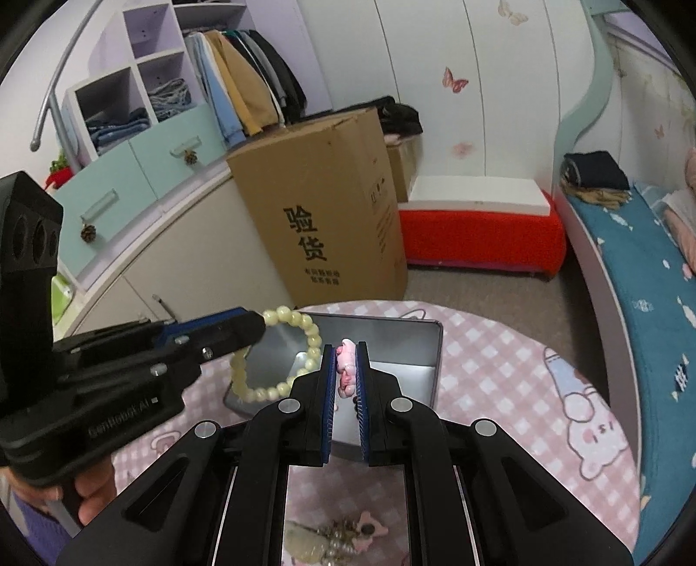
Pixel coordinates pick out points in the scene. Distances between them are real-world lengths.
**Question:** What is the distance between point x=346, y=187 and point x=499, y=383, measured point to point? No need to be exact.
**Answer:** 0.65 metres

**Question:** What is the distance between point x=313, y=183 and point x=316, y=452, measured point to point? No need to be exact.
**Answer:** 0.76 metres

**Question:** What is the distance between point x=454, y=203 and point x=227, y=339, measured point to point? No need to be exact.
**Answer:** 1.13 metres

